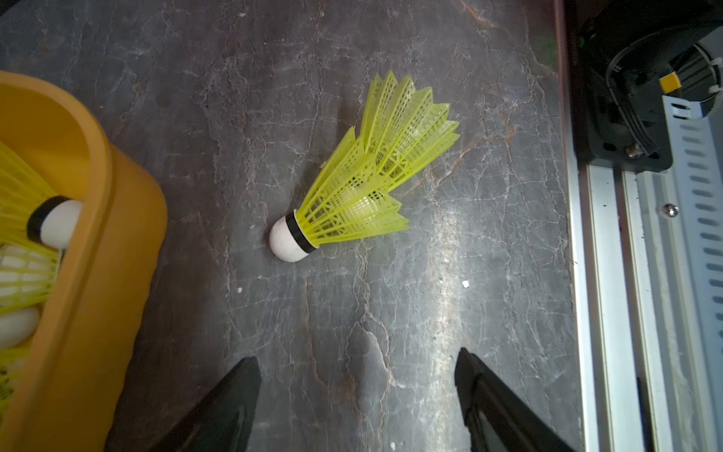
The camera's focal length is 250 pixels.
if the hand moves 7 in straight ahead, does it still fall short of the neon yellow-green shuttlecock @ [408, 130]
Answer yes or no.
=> no
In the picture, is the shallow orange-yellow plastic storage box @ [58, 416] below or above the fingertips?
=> below
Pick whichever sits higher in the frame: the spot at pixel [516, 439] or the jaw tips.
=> the jaw tips
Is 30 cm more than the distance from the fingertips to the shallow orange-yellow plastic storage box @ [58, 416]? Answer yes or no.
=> yes
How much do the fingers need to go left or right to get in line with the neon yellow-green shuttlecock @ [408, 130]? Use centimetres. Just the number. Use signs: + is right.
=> 2.7
